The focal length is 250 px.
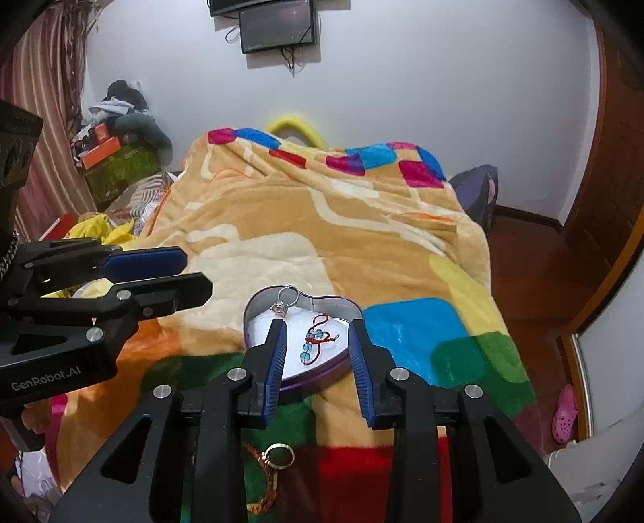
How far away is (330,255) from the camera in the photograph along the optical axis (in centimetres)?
29.9

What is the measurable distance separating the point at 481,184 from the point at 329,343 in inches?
51.43

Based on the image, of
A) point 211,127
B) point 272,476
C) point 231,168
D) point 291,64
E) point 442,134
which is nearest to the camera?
point 272,476

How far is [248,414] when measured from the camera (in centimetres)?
6.4

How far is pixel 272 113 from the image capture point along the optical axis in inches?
47.90

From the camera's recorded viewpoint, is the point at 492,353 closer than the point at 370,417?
No

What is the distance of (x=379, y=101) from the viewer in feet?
3.526

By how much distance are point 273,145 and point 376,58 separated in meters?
0.851

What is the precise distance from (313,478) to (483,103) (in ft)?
5.260

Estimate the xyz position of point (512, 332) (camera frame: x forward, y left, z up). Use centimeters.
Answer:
(78.0, -85.0, -28.4)

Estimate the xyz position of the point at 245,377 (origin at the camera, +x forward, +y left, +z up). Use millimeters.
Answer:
(75, 23, -37)

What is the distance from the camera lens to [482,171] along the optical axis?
1.029m

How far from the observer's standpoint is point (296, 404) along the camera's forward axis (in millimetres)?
166

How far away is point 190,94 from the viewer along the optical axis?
3.770 ft

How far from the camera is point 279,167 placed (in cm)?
57.3

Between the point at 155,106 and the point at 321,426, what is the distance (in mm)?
1953

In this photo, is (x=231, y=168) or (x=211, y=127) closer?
(x=231, y=168)

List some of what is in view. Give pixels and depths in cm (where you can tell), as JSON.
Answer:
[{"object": "patchwork fleece blanket", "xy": [322, 225], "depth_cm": 32.6}, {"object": "silver ring", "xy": [287, 300]}, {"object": "heart-shaped purple tin", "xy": [257, 309], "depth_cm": 21.0}, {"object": "pink shoe", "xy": [566, 412]}]
